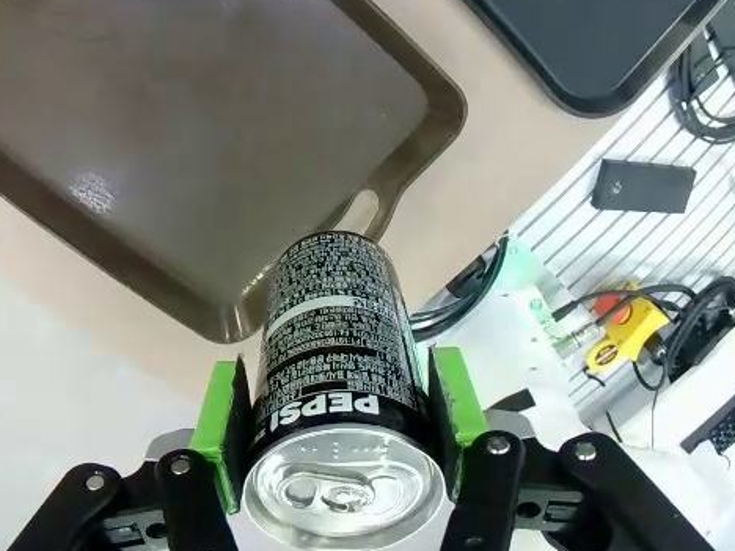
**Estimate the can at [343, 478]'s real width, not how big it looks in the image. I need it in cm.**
4.1

